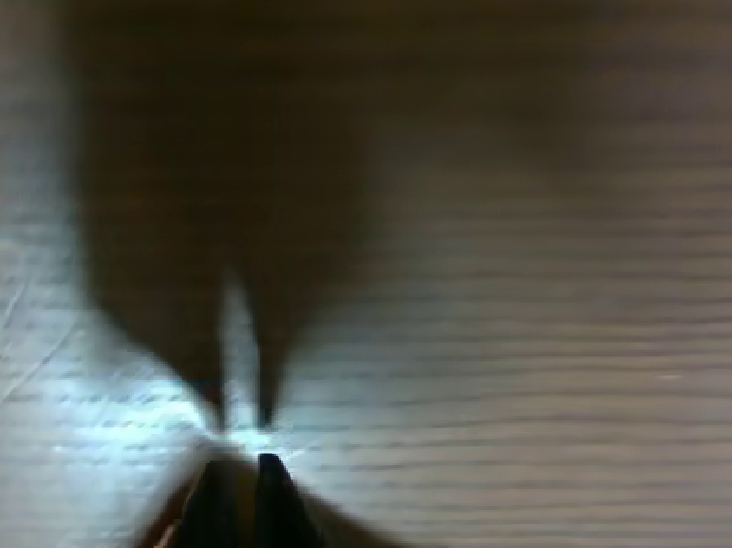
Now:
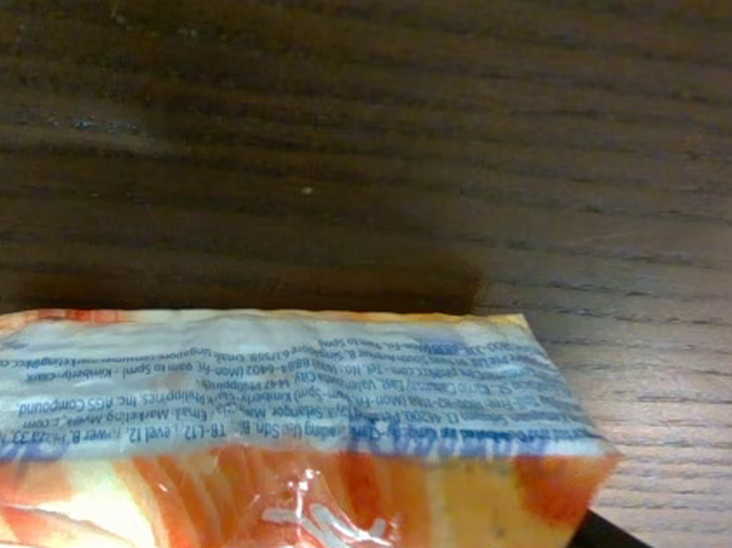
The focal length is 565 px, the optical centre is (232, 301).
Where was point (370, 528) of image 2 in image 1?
out of view
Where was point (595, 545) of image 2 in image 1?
on the gripper
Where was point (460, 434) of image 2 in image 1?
out of view
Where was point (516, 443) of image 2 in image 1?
out of view
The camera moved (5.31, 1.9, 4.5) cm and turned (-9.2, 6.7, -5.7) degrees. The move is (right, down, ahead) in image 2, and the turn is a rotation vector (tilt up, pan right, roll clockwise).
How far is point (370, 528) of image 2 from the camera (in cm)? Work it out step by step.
In image 1: out of view, so can't triangulate
Depth ≈ 6.1 cm
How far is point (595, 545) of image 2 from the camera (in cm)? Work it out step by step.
In image 1: it moves with the camera, so can't triangulate
Depth ≈ 6.3 cm
